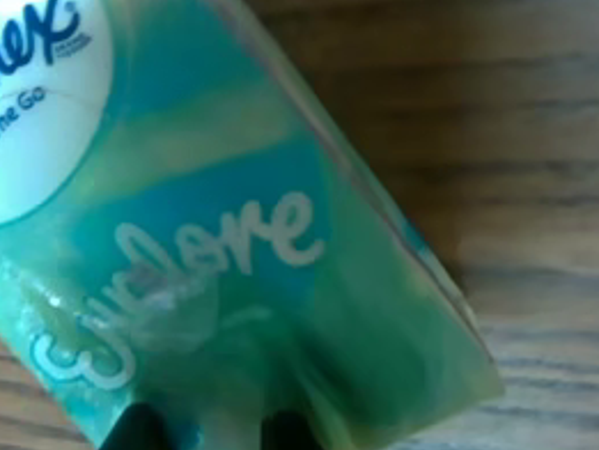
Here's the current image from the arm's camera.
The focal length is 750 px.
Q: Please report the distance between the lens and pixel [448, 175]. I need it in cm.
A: 10.6 cm
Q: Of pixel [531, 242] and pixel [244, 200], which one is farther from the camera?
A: Pixel [531, 242]
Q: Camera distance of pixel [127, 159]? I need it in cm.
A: 7.9 cm
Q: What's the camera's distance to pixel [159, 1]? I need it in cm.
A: 7.5 cm
